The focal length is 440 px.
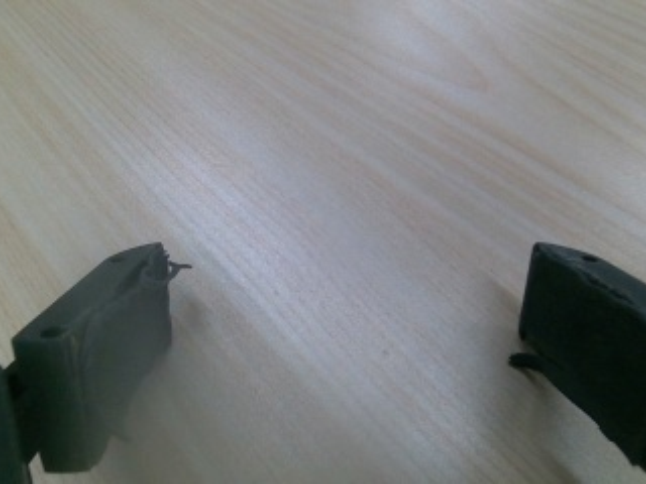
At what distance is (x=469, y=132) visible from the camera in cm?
13.4

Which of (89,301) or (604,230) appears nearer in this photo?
(89,301)

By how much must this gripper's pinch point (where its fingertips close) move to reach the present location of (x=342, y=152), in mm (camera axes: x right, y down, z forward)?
(1, -33, 16)

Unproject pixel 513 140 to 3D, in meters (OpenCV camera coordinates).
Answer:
(0.057, -0.031, 0.133)

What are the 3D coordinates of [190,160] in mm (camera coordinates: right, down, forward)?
(-38, -24, 126)

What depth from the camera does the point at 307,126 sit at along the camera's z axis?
5.25 inches

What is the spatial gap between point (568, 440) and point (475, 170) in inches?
2.81

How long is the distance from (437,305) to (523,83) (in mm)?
85

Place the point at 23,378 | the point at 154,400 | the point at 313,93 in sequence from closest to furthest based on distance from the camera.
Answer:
the point at 23,378, the point at 154,400, the point at 313,93

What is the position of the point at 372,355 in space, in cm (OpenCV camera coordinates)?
(1.1, 2.6, 10.1)

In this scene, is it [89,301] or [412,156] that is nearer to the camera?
[89,301]

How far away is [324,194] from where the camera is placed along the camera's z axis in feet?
0.40

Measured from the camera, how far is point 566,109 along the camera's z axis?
5.49 inches

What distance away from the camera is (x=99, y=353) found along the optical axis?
0.07m

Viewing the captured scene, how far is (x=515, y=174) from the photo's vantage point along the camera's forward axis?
127 millimetres

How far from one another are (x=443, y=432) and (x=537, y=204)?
2.65 inches

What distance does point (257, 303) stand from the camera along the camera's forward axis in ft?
0.35

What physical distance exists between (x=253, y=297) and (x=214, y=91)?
0.07 m

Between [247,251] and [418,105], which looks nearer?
[247,251]

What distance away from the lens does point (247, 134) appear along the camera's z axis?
13.1cm

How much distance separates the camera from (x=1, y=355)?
0.10 metres

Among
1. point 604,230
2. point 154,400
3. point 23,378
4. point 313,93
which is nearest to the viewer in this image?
point 23,378

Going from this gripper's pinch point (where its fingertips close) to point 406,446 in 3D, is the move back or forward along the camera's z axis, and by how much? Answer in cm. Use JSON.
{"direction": "back", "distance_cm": 2.0}

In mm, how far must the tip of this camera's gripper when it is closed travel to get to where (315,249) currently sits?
8

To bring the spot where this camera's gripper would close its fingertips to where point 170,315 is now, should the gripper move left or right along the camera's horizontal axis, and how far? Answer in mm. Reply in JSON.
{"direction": "left", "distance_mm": 40}

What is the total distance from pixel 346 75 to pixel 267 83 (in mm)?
26

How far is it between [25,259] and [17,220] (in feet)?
0.04
